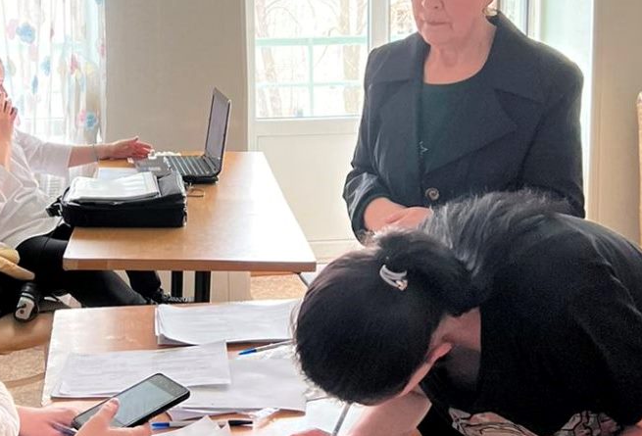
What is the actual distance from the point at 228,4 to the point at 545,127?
7.52 ft

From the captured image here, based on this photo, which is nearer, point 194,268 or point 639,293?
point 639,293

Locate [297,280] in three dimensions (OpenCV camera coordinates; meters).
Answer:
(-0.11, 0.29, 4.97)

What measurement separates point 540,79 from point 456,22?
0.65 ft

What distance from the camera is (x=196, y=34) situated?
4163 millimetres

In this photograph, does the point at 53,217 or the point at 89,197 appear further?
the point at 53,217

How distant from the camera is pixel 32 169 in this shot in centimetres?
350

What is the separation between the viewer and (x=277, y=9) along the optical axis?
504cm

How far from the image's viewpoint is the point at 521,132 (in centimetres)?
210

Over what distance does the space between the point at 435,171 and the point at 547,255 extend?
0.95 meters

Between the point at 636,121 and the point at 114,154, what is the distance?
88.8 inches

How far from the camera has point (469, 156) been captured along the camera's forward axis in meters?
2.12

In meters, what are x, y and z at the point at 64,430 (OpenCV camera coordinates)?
(-0.37, 0.31, 1.53)

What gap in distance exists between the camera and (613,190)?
4.57 m

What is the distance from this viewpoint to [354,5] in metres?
5.10

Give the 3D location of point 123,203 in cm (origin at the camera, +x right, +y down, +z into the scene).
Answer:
(-48, -4, 260)

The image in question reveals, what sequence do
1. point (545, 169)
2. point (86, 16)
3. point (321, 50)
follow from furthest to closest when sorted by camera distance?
point (321, 50) → point (86, 16) → point (545, 169)

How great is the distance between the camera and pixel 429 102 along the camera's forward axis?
7.16 ft

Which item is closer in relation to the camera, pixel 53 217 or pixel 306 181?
pixel 53 217

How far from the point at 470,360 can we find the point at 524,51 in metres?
1.02

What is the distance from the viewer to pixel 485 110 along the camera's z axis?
2106 mm

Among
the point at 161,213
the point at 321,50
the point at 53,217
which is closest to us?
the point at 161,213

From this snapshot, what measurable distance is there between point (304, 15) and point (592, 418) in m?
3.96
